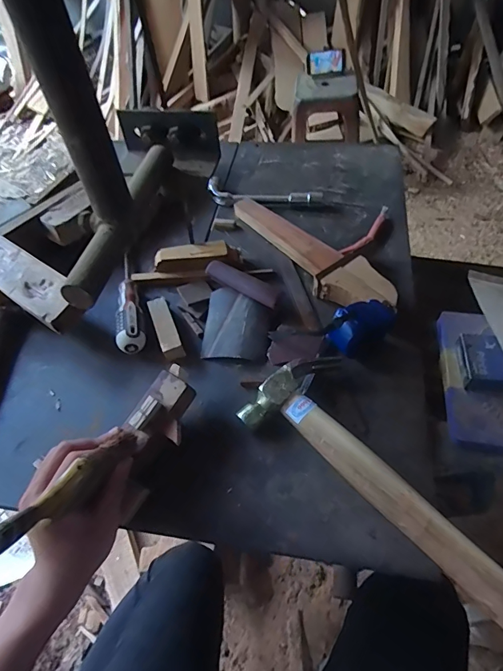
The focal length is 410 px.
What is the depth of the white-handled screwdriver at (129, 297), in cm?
52.5
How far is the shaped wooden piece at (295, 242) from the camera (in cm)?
59.5
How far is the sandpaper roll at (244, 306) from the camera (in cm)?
50.5
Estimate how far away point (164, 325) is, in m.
0.49
